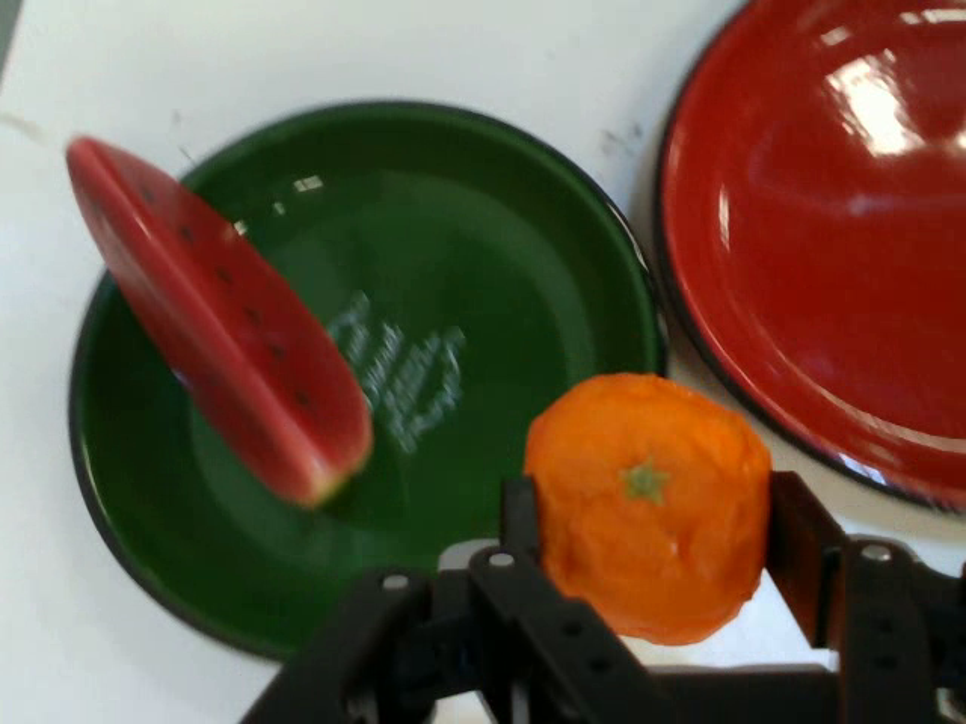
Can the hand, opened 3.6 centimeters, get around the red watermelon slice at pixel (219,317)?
No.
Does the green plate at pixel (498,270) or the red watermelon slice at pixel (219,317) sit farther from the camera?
The green plate.
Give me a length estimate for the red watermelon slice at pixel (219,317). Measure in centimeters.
14.6 centimeters.
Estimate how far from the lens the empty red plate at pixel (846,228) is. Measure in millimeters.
355 millimeters.
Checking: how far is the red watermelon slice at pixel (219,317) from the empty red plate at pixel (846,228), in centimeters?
23.5 centimeters.
